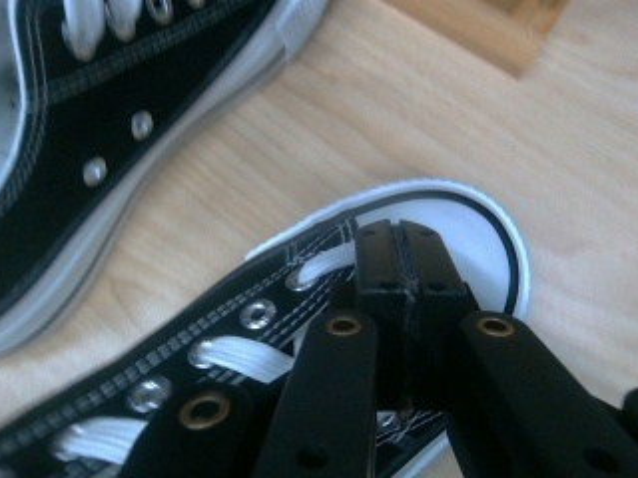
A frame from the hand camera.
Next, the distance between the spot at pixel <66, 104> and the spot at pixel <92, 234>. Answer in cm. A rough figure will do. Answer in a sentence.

It's about 5 cm.

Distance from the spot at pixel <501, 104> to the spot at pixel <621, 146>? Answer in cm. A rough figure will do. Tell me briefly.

About 6 cm, straight-line.

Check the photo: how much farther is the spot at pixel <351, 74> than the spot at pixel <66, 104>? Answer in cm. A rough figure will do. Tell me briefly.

Looks like 8 cm.

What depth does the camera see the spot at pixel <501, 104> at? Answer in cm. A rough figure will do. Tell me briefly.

20 cm or so.

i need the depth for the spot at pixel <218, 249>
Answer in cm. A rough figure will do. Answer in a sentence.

That's 18 cm.

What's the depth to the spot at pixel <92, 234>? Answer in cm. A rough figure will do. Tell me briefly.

Somewhere near 16 cm.

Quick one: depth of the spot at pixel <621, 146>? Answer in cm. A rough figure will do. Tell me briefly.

About 19 cm.

